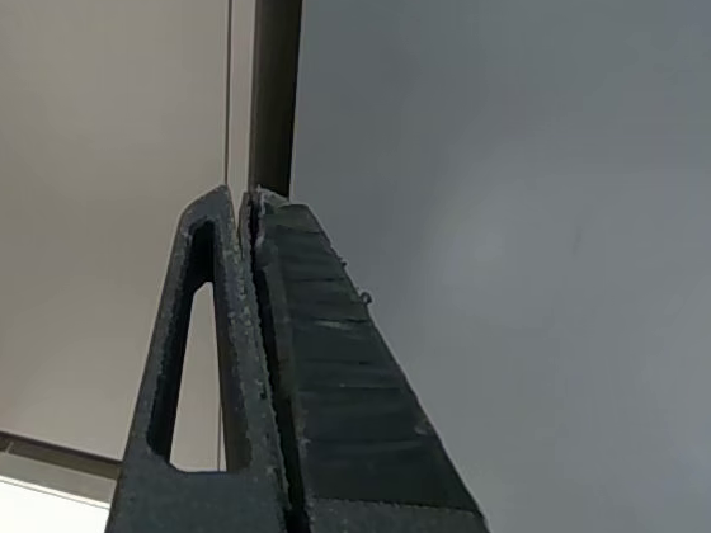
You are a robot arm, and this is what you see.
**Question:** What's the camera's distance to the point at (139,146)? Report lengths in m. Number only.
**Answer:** 0.640

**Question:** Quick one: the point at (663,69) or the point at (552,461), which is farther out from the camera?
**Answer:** point at (552,461)

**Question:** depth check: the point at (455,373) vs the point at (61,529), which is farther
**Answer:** point at (61,529)

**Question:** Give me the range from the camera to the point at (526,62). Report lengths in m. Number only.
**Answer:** 0.481

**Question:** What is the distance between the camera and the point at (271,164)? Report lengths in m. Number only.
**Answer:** 0.663

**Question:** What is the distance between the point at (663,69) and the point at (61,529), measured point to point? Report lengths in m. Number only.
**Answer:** 0.796

